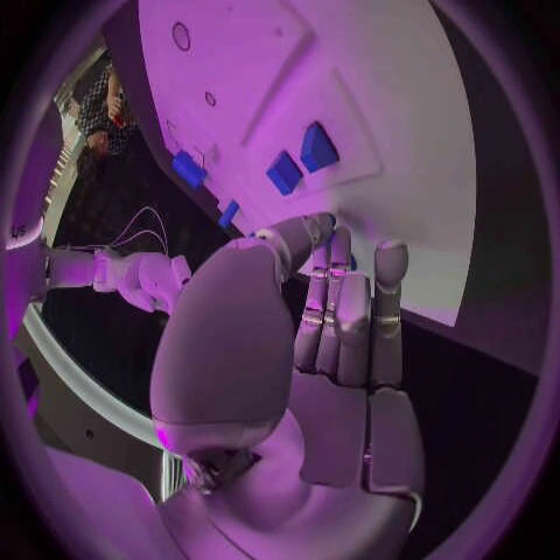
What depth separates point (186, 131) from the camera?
13.6cm

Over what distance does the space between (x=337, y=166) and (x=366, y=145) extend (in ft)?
0.076

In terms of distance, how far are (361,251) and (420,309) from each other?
0.102m

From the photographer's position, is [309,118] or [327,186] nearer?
[309,118]

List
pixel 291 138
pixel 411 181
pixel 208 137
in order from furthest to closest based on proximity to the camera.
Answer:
pixel 208 137 > pixel 291 138 > pixel 411 181

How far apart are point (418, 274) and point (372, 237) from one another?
2.12 inches

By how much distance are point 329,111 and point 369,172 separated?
35 mm

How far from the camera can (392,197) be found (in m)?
0.082

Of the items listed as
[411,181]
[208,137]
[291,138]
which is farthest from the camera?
[208,137]

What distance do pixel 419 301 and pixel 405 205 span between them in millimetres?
112

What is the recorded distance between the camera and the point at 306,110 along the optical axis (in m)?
0.069

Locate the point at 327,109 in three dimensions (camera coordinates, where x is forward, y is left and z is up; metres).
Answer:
(0.062, -0.024, 0.072)

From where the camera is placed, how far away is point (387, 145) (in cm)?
6.0

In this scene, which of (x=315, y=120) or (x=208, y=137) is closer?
(x=315, y=120)

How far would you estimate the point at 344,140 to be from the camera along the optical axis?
0.071 metres

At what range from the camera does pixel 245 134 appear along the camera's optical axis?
11.0 centimetres

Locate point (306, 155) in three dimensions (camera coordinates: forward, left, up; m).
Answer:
(0.074, -0.013, 0.053)

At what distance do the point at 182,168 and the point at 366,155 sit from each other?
0.277 meters

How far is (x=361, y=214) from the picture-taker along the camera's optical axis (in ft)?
0.364

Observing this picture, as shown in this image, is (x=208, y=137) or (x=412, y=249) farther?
(x=208, y=137)

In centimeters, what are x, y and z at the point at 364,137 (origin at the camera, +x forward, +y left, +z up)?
(6.3, -4.3, 6.0)

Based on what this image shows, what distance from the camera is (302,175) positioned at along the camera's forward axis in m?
0.110

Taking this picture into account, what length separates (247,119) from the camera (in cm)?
9.4
